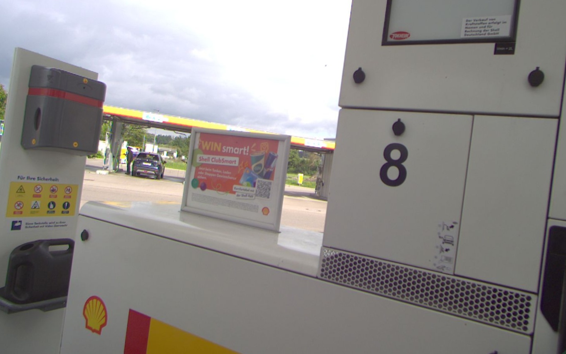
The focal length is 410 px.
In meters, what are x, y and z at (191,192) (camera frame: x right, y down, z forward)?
(-4.55, 0.73, 20.43)

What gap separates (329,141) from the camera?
2693cm

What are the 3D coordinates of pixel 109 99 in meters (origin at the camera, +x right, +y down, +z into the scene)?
(-0.85, -0.36, 2.01)

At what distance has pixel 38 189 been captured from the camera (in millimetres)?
13807

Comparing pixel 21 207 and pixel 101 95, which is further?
pixel 21 207

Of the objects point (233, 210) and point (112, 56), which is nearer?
point (112, 56)

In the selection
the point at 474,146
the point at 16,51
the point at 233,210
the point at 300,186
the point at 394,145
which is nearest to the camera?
the point at 16,51

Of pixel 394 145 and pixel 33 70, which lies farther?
pixel 394 145

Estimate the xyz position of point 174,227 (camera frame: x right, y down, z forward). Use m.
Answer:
(-2.34, 1.04, 8.93)

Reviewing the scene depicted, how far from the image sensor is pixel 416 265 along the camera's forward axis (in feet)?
29.2

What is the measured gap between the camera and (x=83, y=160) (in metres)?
2.11

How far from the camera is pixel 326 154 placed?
30.0m

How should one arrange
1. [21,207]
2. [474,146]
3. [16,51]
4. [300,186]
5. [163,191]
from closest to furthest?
[16,51] < [21,207] < [163,191] < [474,146] < [300,186]

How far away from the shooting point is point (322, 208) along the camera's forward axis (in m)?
22.1

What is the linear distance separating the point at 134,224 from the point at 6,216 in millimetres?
2271

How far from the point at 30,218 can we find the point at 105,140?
7127mm

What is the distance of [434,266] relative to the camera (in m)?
9.11

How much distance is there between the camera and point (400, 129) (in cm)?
3225

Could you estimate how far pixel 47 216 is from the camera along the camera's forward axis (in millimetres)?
8308

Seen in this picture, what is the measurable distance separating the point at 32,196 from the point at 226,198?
8.77 metres

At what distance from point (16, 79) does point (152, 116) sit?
898 inches

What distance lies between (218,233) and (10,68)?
24.5 ft

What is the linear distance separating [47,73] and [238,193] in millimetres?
21828
